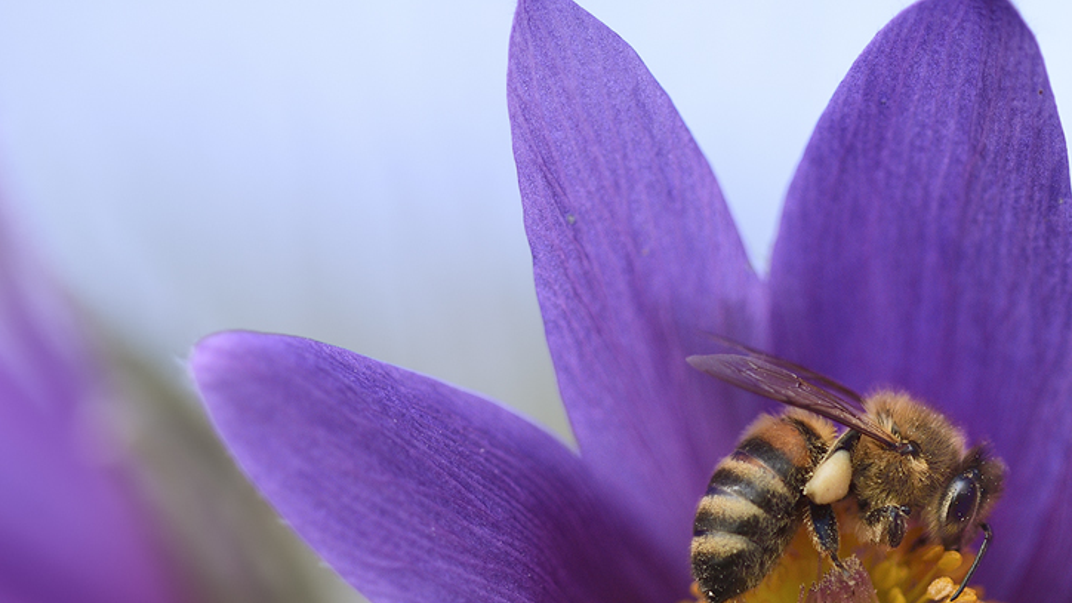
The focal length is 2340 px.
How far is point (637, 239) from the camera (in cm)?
9.2
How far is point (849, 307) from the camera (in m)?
0.096
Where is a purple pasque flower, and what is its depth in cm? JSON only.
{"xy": [613, 511], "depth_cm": 9.5}
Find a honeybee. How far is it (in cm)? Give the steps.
Location: (828, 471)
Edge pixels: (704, 492), (1001, 461)
Apparent size = √((1001 − 704)² + (492 − 461)²) = 299 px
Physical size ≈ 1.2 cm
Depth = focal length × physical size / apparent size = 2340 × 1.2 / 299 = 9.4 cm
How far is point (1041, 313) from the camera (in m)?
0.091
